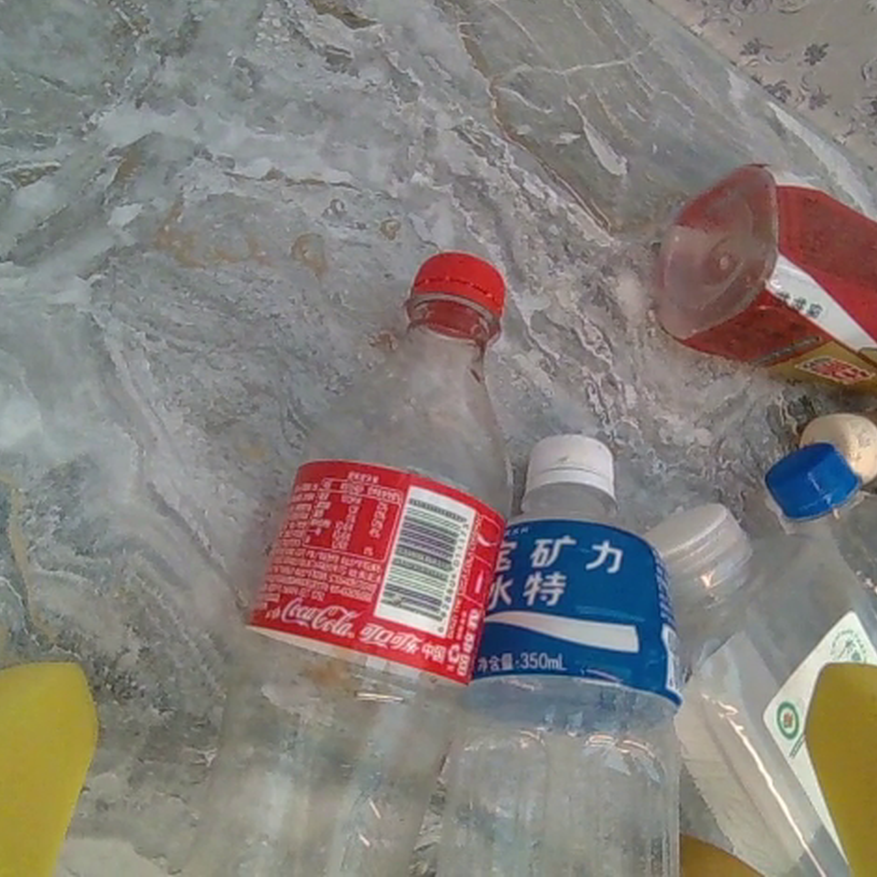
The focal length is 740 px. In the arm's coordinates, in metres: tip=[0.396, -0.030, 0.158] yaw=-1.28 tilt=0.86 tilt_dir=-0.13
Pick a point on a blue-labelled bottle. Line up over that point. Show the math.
Blue-labelled bottle: pixel (564, 754)
Where the gripper would land: (242, 683)
Gap right in the image ~ 0.071 m
Gap up in the image ~ -0.017 m
Image right, in the arm's axes = (cos(yaw), sin(yaw)) = (cos(-1.28), sin(-1.28)) = (0.287, -0.958)
Image up, in the arm's axes = (-sin(yaw), cos(yaw)) = (0.958, 0.287)
Move = gap right * image right + gap up * image up = 0.071 * (0.287, -0.958) + (-0.017) * (0.958, 0.287) = (0.004, -0.073) m
Goal = tip + move = (0.396, -0.030) + (0.004, -0.073) = (0.400, -0.103) m
Distance to move = sqrt(0.004**2 + (-0.073)**2) = 0.073 m
Already lined up (within 0.02 m)? 0.073 >= 0.02, so no
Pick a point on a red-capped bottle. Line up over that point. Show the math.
Red-capped bottle: pixel (357, 654)
Where the gripper would land: (242, 683)
Gap right in the image ~ 0.016 m
Gap up in the image ~ 0.007 m
Image right, in the arm's axes = (cos(yaw), sin(yaw)) = (cos(-1.28), sin(-1.28)) = (0.287, -0.958)
Image up, in the arm's axes = (-sin(yaw), cos(yaw)) = (0.958, 0.287)
Move = gap right * image right + gap up * image up = 0.016 * (0.287, -0.958) + 0.007 * (0.958, 0.287) = (0.011, -0.013) m
Goal = tip + move = (0.396, -0.030) + (0.011, -0.013) = (0.407, -0.043) m
Distance to move = sqrt(0.011**2 + (-0.013)**2) = 0.017 m
Already lined up (within 0.02 m)? 0.017 < 0.02, so yes
